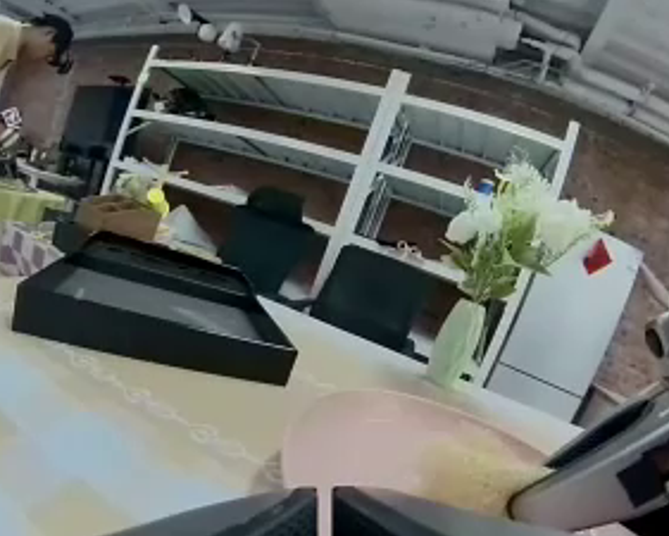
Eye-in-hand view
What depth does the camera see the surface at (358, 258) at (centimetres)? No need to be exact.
180

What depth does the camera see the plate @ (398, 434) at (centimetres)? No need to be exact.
25

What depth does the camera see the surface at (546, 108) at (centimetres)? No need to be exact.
227

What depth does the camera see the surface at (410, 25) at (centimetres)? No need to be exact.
226

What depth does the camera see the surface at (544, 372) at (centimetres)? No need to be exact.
169

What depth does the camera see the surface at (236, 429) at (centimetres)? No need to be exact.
21

